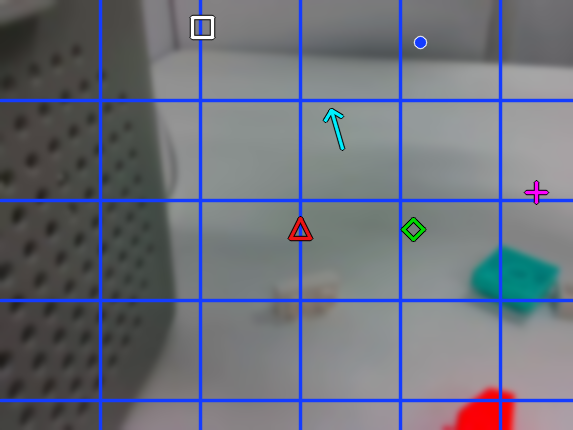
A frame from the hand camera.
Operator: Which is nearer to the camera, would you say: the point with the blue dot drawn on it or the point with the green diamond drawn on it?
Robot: The point with the green diamond drawn on it.
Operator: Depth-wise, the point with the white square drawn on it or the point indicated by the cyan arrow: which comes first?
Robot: The point indicated by the cyan arrow.
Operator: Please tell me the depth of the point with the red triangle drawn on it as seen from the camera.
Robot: 33.7 centimetres.
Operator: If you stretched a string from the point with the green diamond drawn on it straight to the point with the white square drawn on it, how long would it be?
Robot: 49.2 centimetres.
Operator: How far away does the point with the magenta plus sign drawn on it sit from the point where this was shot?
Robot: 36.7 centimetres.
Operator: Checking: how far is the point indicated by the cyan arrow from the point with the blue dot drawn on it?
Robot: 23.0 centimetres.
